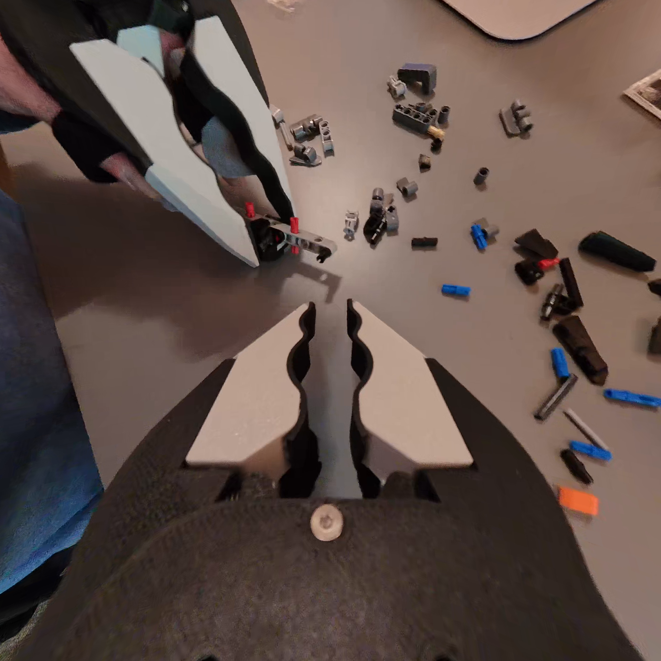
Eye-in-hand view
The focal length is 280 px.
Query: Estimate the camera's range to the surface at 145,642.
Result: 3.7 centimetres.
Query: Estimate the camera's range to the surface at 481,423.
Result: 7.2 centimetres.
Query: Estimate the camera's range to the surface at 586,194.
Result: 17.9 centimetres.
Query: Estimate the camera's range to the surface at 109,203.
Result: 21.7 centimetres.
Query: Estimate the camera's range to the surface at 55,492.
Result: 18.7 centimetres.
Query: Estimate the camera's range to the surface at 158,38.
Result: 12.6 centimetres.
